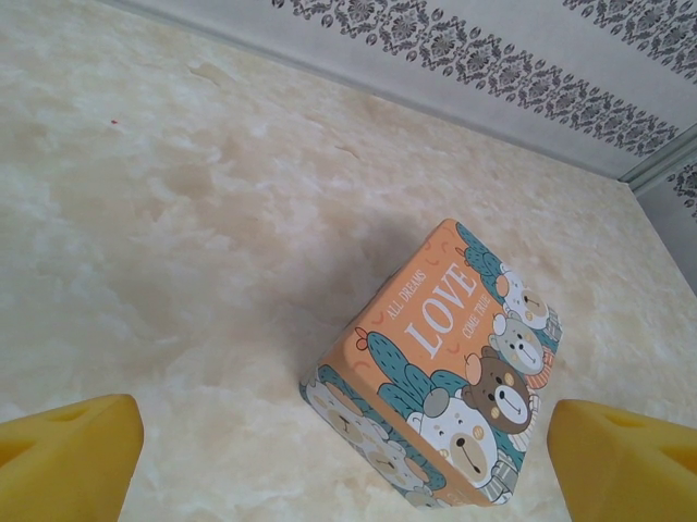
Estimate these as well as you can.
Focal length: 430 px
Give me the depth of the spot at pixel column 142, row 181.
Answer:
~322 millimeters
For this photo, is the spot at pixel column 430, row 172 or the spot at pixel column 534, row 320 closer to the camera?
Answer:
the spot at pixel column 534, row 320
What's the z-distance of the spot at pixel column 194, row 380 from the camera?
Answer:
~265 millimeters
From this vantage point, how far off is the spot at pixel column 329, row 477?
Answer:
~271 millimeters
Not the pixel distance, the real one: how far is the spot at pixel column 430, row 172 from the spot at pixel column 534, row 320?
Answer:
~234 millimeters
